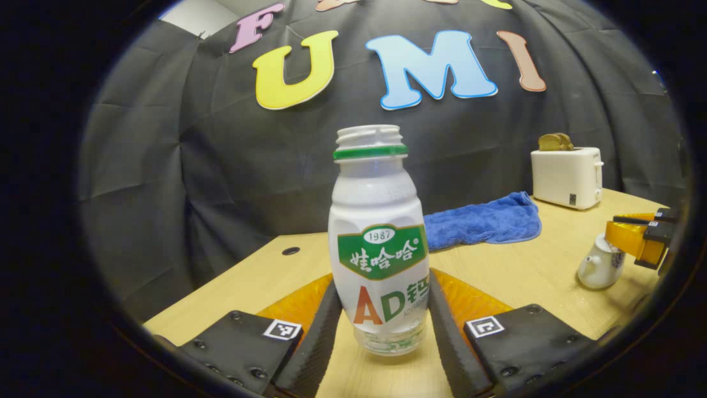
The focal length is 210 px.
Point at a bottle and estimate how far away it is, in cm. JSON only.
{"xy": [380, 253], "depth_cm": 9.0}
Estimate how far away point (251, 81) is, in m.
0.614
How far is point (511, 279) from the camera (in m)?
0.247
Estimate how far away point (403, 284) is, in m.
0.095
